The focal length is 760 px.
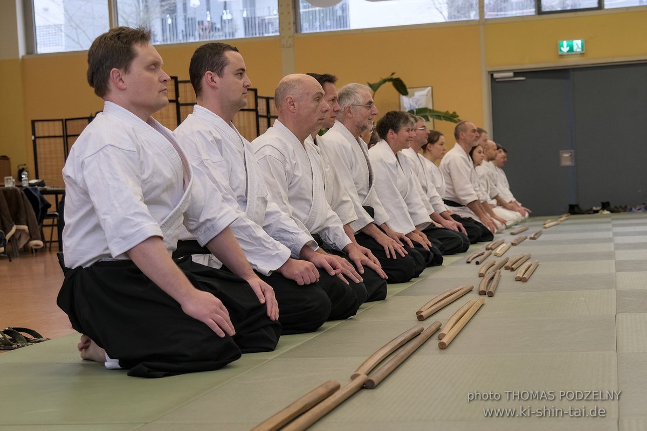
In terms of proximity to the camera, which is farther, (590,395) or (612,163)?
(612,163)

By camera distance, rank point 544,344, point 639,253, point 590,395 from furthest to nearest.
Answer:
1. point 639,253
2. point 544,344
3. point 590,395

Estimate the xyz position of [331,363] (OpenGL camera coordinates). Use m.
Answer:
(0.03, -0.54, -2.78)

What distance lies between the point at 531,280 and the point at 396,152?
7.48ft

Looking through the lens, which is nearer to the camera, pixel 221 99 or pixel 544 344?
pixel 544 344

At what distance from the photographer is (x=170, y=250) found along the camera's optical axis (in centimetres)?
298

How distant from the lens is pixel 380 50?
13.2 metres

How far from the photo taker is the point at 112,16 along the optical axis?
45.6 ft

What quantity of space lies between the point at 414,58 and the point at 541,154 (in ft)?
9.32

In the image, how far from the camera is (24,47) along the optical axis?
46.4ft

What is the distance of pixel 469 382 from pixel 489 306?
163 centimetres

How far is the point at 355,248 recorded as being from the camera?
177 inches

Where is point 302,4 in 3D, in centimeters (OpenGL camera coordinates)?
(-36, 371, -1341)

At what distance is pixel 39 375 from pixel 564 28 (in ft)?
38.6

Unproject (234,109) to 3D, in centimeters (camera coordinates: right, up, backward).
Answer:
(-43, 51, -369)

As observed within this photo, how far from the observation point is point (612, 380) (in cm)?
226

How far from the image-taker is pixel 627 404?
6.56 ft

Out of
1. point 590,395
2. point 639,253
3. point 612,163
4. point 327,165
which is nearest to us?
point 590,395

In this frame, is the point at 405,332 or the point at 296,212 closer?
the point at 405,332

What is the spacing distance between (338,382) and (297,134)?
7.19 ft

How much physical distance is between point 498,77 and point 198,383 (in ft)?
37.7

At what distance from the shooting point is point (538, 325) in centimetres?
325

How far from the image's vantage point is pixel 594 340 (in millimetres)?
2855
